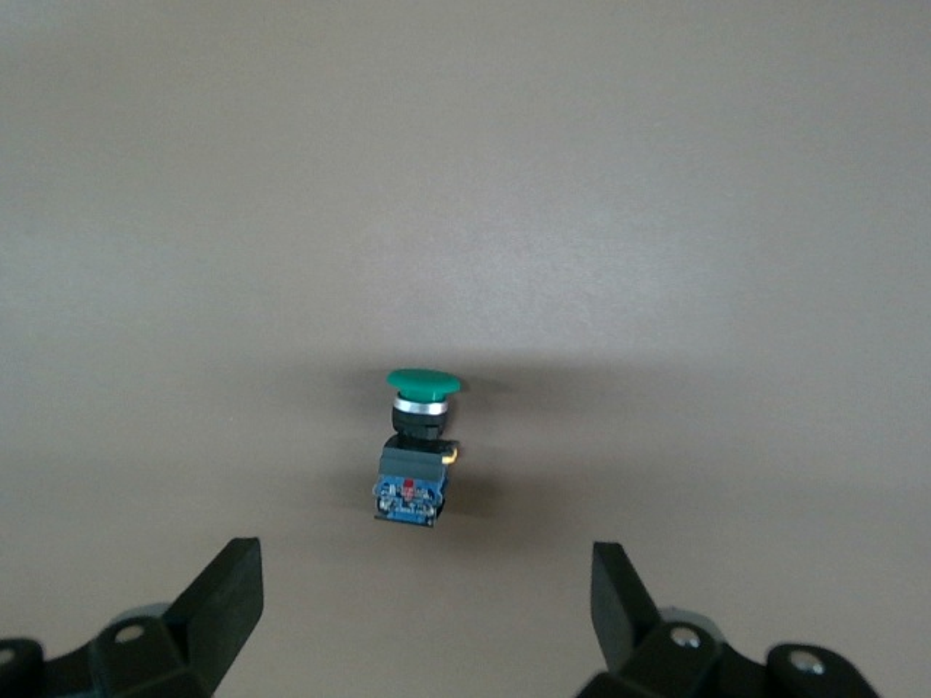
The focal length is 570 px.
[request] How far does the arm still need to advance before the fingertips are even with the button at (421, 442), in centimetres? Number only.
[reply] 13.9
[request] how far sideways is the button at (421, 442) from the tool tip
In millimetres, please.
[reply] left: 14
